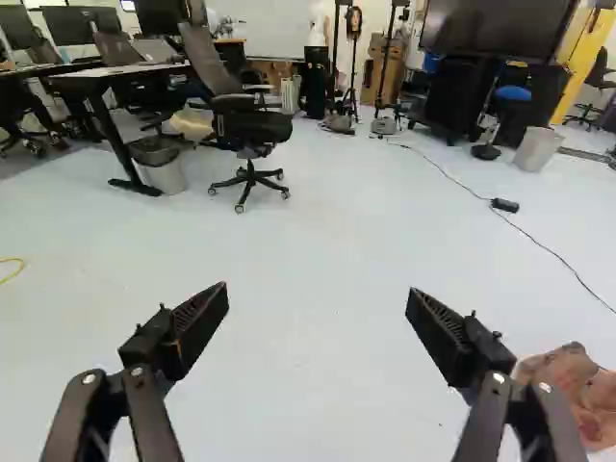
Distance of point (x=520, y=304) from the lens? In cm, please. about 119.8 centimetres
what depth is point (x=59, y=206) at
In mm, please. about 1766 millimetres
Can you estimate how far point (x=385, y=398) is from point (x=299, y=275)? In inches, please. about 27.9 inches
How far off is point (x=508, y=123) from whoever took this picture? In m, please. about 3.010 metres
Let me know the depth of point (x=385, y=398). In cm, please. about 86.9 centimetres
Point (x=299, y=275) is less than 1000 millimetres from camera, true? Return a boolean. false
